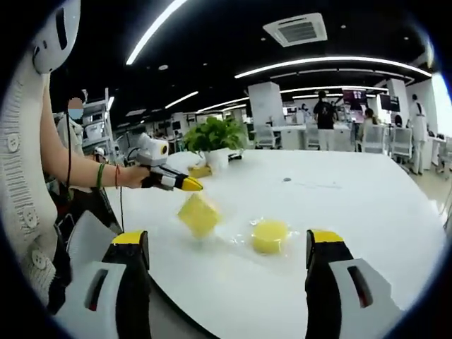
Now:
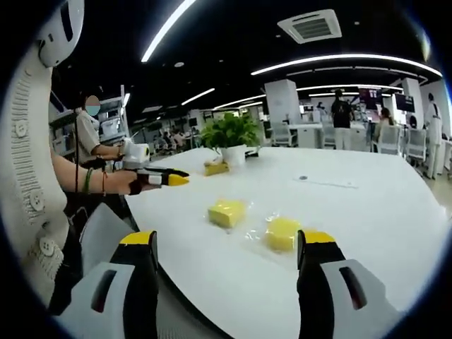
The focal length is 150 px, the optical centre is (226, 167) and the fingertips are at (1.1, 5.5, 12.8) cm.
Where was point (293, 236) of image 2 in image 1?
[280, 238]
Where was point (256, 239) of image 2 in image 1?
[241, 242]
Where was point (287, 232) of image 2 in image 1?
[274, 235]
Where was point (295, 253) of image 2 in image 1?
[283, 255]
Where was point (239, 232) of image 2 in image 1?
[223, 236]
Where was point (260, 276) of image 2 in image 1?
[247, 280]
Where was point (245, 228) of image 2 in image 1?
[229, 232]
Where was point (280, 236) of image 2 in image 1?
[267, 239]
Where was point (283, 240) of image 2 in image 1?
[270, 243]
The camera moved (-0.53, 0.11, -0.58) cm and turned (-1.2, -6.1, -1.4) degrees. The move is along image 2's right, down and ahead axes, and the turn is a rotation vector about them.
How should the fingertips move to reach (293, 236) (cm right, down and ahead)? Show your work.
Match in image 1: (280, 238)
Lens distortion: too large to triangulate
Depth by eye ≈ 25.7 cm
Right of the camera ≈ 13.4 cm
Down from the camera ≈ 14.0 cm
From the fingertips = (right, down, depth) - fingertips = (13.4, 14.0, 25.7) - (1.1, 5.5, 12.8) = (12.3, 8.5, 12.9) cm
Would the fingertips close on that exact spot? no
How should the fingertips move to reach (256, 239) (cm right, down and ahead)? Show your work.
Match in image 1: (241, 242)
Lens distortion: small
Corrected for the turn = (241, 242) rotated by (1.2, 6.1, 1.4) degrees = (255, 240)
Shift in x = 255 - 256 = -1 px, too small to triangulate
Depth by eye ≈ 32.1 cm
Right of the camera ≈ 7.1 cm
Down from the camera ≈ 17.1 cm
From the fingertips = (right, down, depth) - fingertips = (7.1, 17.1, 32.1) - (1.1, 5.5, 12.8) = (6.0, 11.6, 19.3) cm
Would the fingertips close on that exact spot? no
